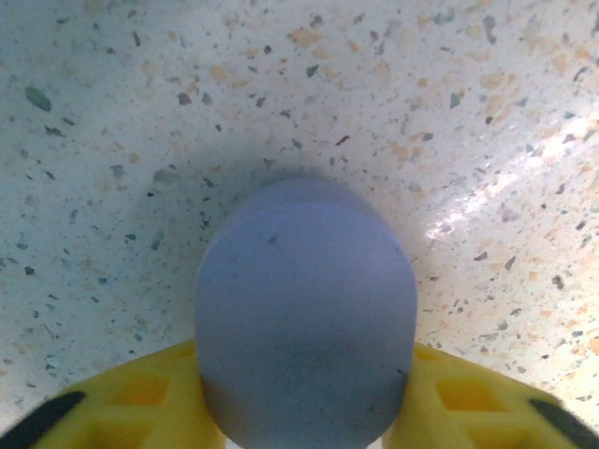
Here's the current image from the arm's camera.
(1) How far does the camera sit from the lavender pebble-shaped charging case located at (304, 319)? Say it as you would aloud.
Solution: Six centimetres
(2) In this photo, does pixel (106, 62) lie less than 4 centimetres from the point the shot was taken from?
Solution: No
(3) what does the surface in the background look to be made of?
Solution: It looks like terrazzo or a similar speckled stone composite.
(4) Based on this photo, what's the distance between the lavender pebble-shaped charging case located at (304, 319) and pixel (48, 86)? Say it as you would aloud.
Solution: Seven centimetres
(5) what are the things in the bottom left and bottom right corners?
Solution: yellow gripper fingers
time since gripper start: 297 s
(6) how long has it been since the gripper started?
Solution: 297 s
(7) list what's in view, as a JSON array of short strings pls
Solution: ["rounded lavender object", "yellow gripper fingers", "speckled surface"]
